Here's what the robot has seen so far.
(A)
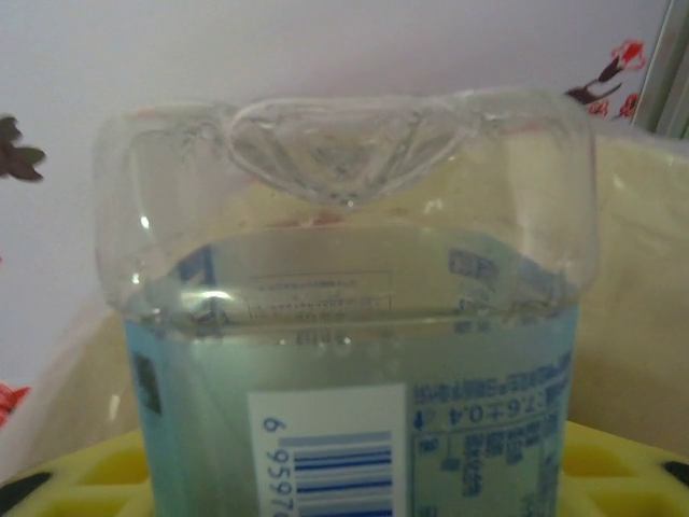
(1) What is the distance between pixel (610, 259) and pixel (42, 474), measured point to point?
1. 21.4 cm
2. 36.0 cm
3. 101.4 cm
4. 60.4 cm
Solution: 1
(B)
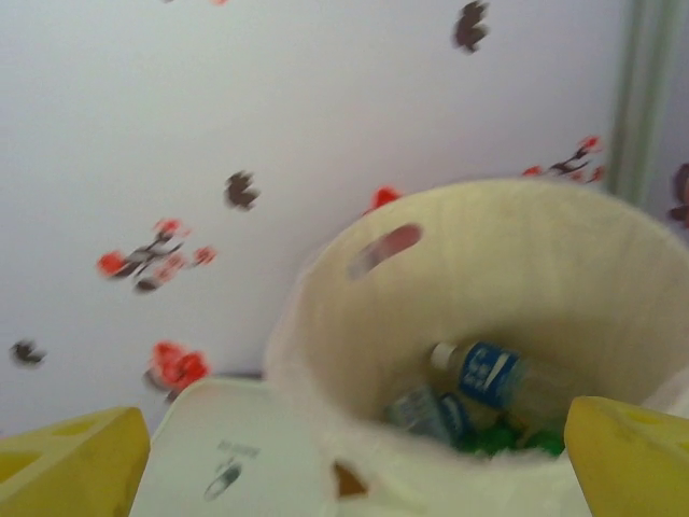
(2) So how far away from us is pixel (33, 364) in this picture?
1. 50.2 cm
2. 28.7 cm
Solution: 1
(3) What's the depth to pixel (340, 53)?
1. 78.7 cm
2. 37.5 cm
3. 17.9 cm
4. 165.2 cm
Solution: 2
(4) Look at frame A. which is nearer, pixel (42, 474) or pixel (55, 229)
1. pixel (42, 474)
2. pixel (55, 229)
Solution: 1
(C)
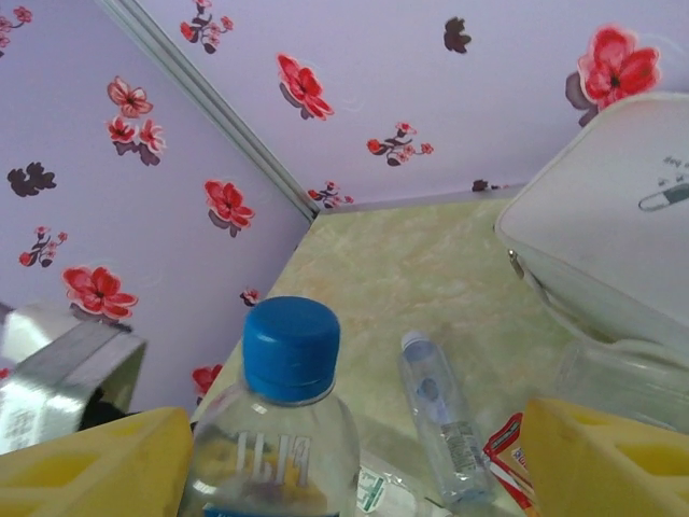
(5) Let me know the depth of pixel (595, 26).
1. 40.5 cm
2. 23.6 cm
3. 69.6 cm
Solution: 1
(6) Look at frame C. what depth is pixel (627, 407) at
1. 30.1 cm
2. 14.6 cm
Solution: 1
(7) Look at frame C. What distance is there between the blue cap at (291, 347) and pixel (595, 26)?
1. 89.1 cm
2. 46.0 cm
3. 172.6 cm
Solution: 2
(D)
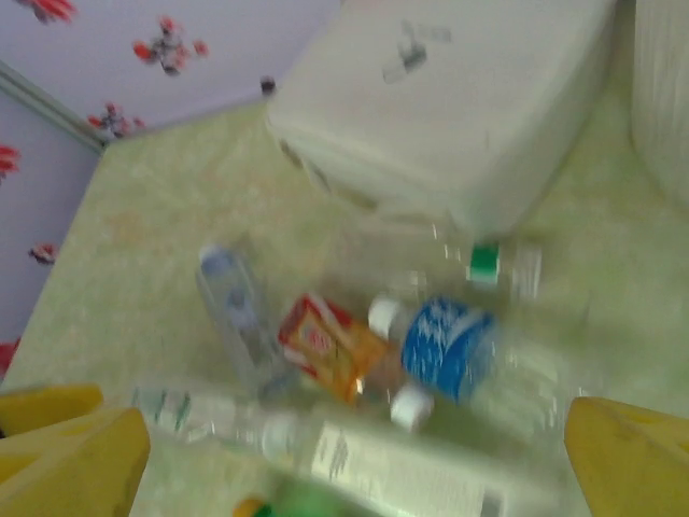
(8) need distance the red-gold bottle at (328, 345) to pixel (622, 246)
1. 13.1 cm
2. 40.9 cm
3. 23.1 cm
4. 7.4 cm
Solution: 3
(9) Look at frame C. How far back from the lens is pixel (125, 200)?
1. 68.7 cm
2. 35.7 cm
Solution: 1
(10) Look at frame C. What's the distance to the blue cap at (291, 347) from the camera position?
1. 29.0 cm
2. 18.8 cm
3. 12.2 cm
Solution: 3
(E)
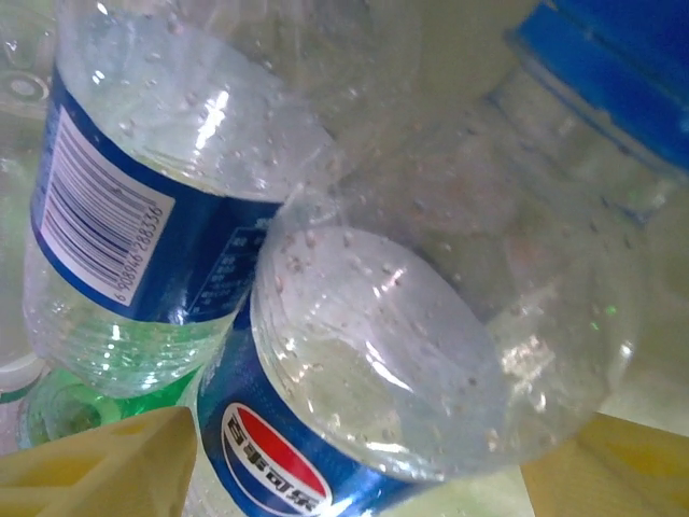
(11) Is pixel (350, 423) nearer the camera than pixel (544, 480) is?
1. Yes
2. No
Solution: 1
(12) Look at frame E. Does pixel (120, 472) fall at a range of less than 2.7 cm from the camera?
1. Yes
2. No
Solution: 2
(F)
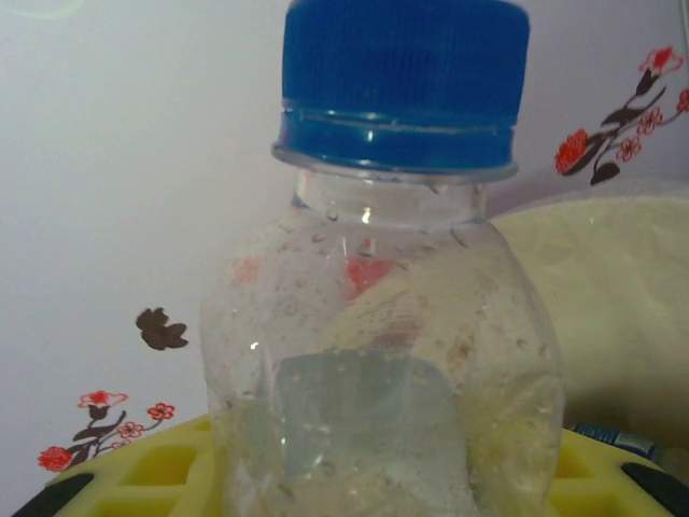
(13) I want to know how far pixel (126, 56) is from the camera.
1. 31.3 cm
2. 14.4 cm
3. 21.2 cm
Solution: 3
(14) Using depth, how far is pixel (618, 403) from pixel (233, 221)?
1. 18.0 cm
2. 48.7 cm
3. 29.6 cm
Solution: 3
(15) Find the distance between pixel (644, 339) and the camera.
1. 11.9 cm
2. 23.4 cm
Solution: 2
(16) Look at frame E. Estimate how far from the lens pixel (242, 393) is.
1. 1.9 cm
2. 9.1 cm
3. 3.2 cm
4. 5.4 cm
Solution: 4
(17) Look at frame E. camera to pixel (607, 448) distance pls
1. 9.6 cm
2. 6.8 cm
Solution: 2
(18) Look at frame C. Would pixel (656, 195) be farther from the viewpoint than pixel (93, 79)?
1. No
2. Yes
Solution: 1
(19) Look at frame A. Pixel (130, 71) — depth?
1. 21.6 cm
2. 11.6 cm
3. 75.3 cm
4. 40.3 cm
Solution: 1
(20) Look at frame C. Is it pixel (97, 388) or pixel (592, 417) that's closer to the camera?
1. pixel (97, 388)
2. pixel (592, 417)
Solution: 2
